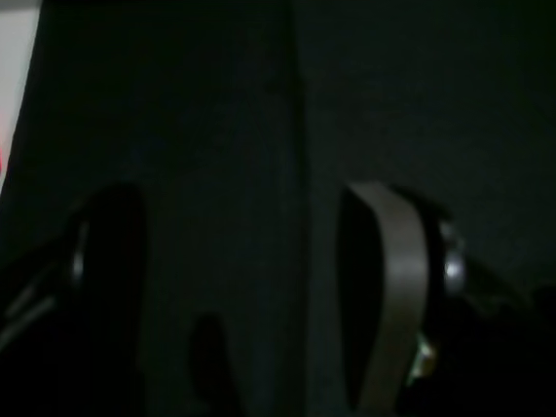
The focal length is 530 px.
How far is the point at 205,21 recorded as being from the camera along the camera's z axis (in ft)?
1.511

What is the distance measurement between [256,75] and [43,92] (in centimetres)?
17.6

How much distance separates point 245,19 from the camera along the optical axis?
0.456 metres

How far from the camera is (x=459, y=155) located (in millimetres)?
360

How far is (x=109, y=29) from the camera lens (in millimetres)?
470

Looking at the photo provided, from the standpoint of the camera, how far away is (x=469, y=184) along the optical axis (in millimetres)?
347

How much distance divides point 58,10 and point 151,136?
190 millimetres

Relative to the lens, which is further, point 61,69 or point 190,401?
point 61,69

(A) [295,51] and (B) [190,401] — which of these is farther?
(A) [295,51]

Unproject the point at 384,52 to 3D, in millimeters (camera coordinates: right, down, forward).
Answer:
(80, -117, 419)

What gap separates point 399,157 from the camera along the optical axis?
1.196 ft

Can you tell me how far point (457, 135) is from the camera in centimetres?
36.9

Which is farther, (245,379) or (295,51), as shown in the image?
(295,51)

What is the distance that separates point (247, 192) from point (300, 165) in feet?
0.135

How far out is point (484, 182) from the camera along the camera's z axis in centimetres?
34.7

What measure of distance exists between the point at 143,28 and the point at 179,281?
245mm

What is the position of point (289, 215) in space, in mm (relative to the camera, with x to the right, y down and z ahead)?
(7, 6, 349)

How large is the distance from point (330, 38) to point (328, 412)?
28.8 centimetres

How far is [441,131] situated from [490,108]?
0.126 feet

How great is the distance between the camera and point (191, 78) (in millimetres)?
427

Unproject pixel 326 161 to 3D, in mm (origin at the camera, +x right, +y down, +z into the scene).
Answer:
(33, -31, 369)
